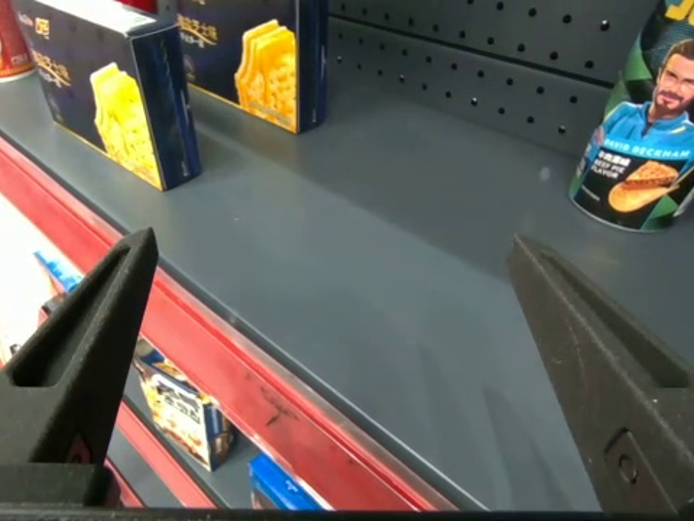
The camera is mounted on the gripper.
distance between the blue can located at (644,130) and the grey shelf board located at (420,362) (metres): 0.20
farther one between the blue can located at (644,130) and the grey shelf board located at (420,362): blue can
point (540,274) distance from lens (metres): 0.12
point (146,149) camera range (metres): 0.32
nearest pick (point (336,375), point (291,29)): point (336,375)
